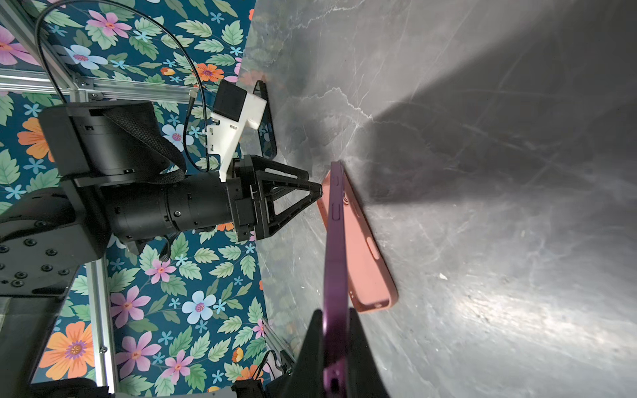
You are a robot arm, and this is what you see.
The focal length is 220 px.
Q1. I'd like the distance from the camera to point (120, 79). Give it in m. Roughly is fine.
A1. about 0.65 metres

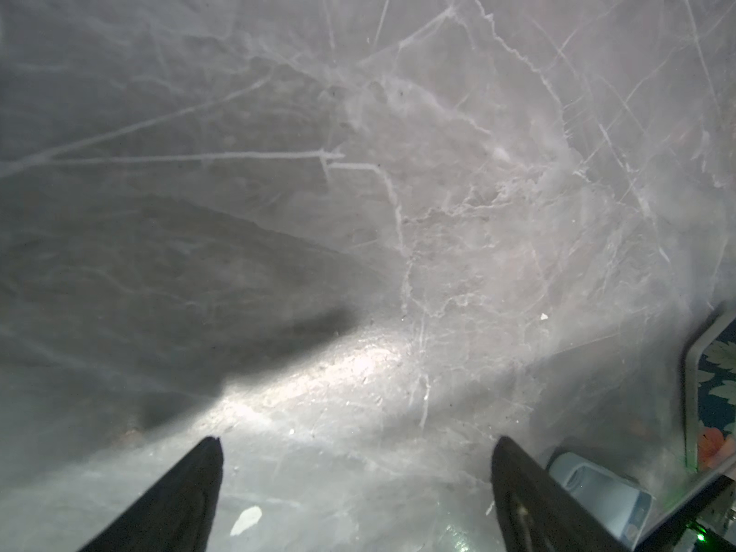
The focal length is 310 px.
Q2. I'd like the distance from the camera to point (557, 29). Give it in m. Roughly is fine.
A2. about 0.15 metres

